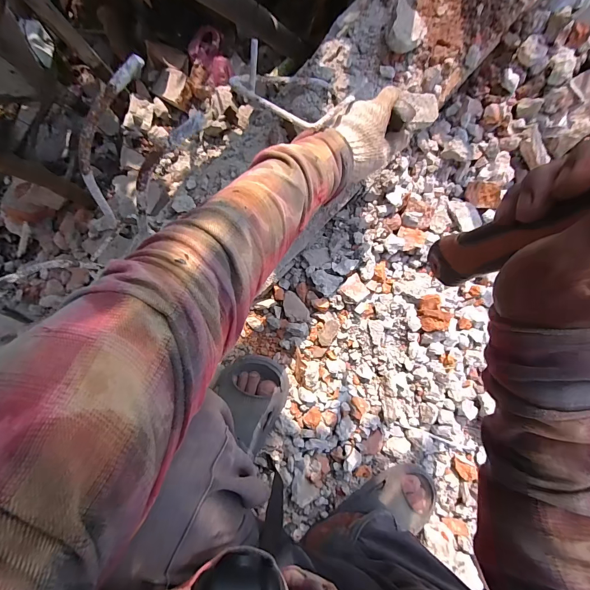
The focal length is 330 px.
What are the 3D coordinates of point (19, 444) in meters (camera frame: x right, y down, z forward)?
(-0.095, 0.052, 0.113)

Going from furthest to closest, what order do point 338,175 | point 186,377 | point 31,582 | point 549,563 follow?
point 338,175
point 549,563
point 186,377
point 31,582

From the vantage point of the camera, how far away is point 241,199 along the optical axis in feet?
0.761

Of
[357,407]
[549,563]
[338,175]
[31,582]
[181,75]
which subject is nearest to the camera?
[31,582]

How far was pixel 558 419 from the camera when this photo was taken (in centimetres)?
16.2

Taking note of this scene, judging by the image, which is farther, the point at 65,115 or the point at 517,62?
the point at 65,115

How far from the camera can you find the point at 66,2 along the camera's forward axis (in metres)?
1.030

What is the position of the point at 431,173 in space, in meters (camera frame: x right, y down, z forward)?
(0.236, -0.211, 0.566)

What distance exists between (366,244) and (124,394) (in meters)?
0.450

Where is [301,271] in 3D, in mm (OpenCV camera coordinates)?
(11, -39, 543)

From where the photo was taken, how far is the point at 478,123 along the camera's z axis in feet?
1.850

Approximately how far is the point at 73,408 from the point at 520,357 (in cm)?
20.6

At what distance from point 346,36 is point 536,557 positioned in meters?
0.639

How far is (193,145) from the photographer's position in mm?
1017

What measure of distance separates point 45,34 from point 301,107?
913mm

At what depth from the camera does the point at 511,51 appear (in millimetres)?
543

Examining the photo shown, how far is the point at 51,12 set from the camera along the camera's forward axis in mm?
720

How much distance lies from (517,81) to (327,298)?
0.478 m

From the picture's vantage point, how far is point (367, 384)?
549 millimetres

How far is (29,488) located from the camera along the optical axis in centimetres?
10.5

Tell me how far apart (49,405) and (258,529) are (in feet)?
0.972

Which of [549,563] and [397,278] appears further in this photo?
[397,278]

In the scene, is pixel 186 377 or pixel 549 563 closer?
pixel 186 377
